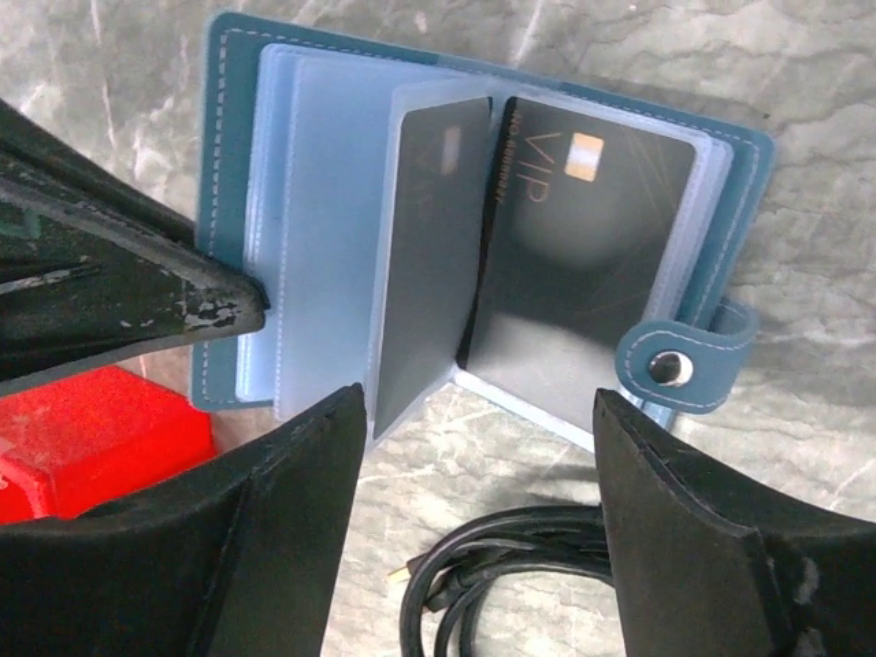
Which side of the blue card holder @ (679,356) do I nudge, left or right, so it ends up closer to the middle of the image? Return JSON. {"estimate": "right"}
If the blue card holder @ (679,356) were knocked straight sideways toward the farther of the photo's left and right edges, which edge would it head for, left or right? Return JSON. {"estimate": "left"}
